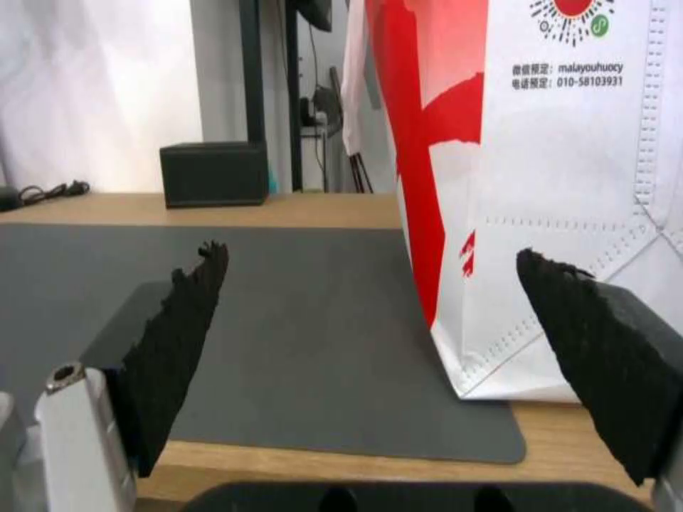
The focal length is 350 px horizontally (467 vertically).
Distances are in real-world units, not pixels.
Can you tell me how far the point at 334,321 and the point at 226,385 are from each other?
4.87 inches

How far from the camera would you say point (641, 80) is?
0.18 metres

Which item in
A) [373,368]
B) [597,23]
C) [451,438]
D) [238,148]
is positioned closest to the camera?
[597,23]

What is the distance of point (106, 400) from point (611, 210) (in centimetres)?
24.1

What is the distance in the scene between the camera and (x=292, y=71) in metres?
1.38

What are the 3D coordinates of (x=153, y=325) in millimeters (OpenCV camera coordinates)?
(-46, 12, 85)

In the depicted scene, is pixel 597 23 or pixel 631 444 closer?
pixel 631 444

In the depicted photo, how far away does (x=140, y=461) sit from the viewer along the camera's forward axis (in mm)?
80

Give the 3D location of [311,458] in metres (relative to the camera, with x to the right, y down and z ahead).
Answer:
(-0.021, 0.100, 0.231)

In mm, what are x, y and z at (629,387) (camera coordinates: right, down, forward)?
(67, 23, 80)

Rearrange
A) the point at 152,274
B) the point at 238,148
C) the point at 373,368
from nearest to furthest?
the point at 373,368 → the point at 152,274 → the point at 238,148

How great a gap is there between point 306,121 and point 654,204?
75.30 inches

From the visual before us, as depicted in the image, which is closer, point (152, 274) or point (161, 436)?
point (161, 436)

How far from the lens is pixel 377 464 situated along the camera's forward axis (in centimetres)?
22.6

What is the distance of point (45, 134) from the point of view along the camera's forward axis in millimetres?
872

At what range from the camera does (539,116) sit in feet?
0.64

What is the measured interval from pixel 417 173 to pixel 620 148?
0.11 m

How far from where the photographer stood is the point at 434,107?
8.53 inches

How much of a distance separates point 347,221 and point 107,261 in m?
0.39

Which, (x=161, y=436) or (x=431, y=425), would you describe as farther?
(x=431, y=425)

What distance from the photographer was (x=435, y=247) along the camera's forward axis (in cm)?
23.4

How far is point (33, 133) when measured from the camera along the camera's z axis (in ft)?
2.87

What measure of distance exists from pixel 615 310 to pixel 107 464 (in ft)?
0.37
